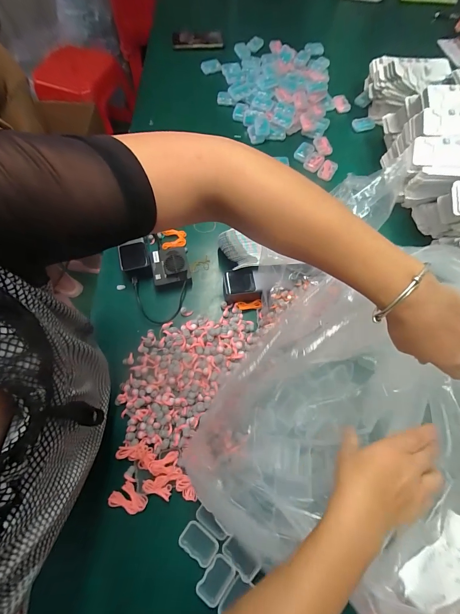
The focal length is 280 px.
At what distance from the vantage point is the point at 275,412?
462mm

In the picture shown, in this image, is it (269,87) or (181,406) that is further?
(269,87)

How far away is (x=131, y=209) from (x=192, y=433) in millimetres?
381

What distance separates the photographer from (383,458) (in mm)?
290

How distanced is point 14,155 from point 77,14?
8.084 feet

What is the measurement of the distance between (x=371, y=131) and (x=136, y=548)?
107.7 cm

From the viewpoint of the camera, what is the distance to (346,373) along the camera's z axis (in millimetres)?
512

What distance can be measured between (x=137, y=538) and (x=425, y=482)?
431 millimetres

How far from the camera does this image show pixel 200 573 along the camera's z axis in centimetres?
41.3

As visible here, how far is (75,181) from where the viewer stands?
180 mm

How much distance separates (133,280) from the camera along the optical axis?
55.9cm

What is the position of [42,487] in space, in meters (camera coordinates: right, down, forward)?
(-0.177, 0.170, 0.262)

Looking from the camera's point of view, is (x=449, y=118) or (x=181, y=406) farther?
(x=449, y=118)

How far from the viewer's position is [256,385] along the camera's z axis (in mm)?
482

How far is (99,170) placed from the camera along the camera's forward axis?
0.188 meters

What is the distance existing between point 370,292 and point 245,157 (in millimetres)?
154

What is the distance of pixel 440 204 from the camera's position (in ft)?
1.888

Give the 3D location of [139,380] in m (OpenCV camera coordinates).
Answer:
(-0.160, 0.130, 0.493)

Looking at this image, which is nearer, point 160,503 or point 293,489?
point 293,489

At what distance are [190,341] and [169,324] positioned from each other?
0.196 feet

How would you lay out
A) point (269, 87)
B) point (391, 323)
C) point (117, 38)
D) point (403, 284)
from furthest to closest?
1. point (117, 38)
2. point (269, 87)
3. point (391, 323)
4. point (403, 284)

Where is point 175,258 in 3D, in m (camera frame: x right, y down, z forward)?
(-0.108, -0.096, 0.553)

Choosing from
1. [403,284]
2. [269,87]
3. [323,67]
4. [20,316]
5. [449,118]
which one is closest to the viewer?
[20,316]
